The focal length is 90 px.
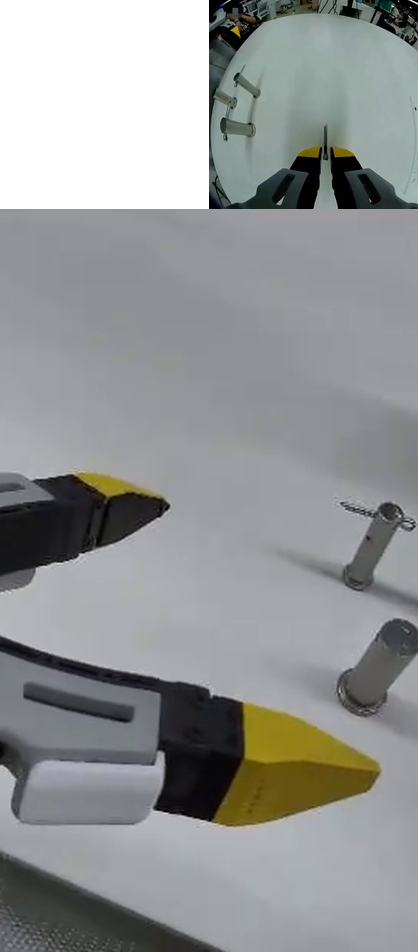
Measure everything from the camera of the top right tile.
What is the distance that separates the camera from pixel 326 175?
0.352 ft

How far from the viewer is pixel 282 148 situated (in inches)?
4.82

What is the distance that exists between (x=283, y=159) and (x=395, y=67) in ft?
1.13

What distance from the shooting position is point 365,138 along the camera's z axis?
0.12 m

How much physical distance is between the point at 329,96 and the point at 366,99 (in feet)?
0.22

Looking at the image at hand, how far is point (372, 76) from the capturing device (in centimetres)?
15.8

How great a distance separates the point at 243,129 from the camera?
0.10m

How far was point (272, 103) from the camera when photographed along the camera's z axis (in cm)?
14.5

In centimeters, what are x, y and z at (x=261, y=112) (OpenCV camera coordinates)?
(-8.9, 1.3, 14.1)

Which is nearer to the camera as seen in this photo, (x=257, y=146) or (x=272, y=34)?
(x=257, y=146)

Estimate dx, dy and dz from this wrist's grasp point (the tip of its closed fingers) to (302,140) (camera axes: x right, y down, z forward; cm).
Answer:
(-3.0, -1.3, 0.3)

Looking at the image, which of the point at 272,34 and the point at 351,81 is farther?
the point at 272,34

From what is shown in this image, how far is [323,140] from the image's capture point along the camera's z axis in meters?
0.12

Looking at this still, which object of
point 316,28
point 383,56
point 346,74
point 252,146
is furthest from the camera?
point 316,28

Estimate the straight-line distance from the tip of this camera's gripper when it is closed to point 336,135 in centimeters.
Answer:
2.7

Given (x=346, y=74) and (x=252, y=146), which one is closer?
(x=252, y=146)

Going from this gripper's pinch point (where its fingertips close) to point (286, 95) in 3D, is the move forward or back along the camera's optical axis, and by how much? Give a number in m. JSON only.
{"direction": "forward", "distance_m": 0.026}

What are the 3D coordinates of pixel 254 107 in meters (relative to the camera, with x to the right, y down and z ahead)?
(-0.109, 0.004, 0.145)

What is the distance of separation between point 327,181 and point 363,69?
0.22m

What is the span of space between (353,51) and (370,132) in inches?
7.25

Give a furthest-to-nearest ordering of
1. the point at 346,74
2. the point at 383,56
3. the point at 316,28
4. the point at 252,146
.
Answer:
the point at 316,28
the point at 383,56
the point at 346,74
the point at 252,146

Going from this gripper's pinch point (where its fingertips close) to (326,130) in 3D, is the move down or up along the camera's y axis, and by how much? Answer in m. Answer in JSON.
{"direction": "up", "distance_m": 0.027}

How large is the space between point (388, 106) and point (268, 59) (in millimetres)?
276

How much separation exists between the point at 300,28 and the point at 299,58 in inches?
6.51

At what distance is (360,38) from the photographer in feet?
0.68

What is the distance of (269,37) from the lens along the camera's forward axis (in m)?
0.22

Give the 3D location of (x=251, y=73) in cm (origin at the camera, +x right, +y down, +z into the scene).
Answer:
(-14.7, -7.2, 17.1)
